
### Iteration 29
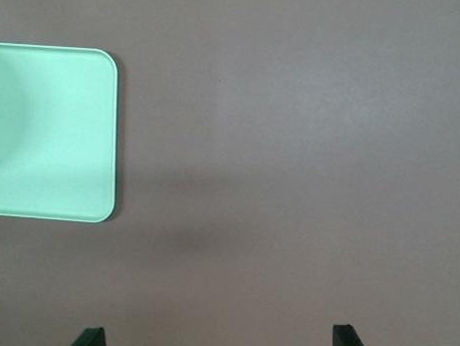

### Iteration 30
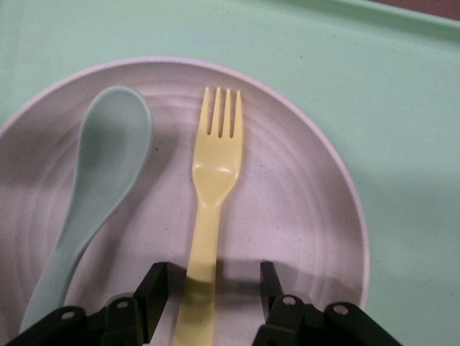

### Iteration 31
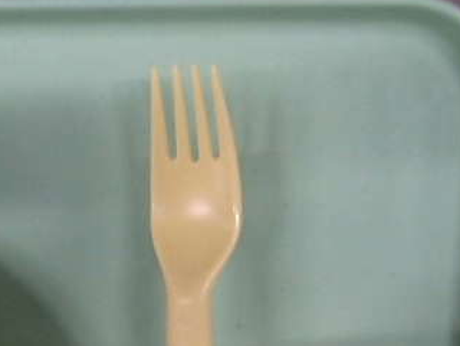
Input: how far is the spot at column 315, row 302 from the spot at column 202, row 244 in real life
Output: 46mm.
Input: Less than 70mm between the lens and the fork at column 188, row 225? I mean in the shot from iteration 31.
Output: No.
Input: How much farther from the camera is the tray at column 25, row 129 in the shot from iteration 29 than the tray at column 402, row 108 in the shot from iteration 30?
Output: 464mm.
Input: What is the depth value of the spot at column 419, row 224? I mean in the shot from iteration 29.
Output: 585mm.
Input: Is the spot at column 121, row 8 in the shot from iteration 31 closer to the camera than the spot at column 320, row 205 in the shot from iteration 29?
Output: Yes.
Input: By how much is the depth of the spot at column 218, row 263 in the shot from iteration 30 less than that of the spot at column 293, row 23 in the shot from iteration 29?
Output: 416mm.
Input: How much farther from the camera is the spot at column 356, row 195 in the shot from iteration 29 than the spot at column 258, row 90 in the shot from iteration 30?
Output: 453mm.
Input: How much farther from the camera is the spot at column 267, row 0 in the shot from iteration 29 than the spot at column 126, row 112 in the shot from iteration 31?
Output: 405mm.
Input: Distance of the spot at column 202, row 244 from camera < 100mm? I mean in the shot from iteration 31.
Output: No.
